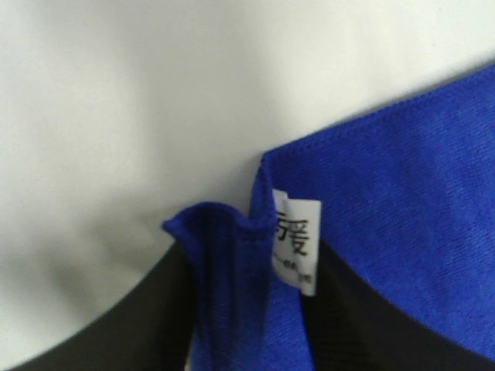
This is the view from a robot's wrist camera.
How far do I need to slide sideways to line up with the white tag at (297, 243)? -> right 1.3 centimeters
